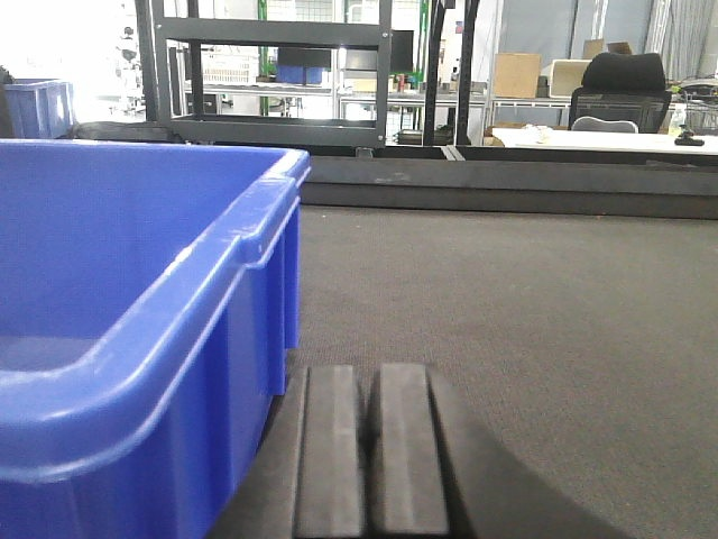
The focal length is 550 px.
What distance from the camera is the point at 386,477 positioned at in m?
0.078

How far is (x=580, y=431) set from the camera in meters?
0.394

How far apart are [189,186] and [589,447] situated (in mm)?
350

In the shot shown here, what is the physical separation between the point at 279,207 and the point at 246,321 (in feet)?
0.215

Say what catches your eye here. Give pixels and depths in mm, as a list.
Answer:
- conveyor [505,316]: 570 mm
- black frame rail [505,185]: 964 mm

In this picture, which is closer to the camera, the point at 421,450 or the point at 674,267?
the point at 421,450

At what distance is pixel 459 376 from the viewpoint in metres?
0.457

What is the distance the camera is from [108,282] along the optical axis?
461 mm

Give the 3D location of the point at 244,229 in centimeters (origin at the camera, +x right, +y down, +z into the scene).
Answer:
(-4.8, -0.9, 23.6)

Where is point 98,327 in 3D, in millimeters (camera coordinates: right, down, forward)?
(-220, 64, 473)

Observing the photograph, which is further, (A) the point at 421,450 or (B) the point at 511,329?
(B) the point at 511,329

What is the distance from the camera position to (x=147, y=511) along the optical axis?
0.158 m

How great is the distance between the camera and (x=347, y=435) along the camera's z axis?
87 mm

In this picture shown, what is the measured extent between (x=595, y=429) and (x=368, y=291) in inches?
11.23

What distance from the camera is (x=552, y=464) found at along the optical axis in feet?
1.180

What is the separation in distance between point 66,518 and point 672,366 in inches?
19.39

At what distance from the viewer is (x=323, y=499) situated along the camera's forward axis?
2.92 inches

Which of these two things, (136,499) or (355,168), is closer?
(136,499)
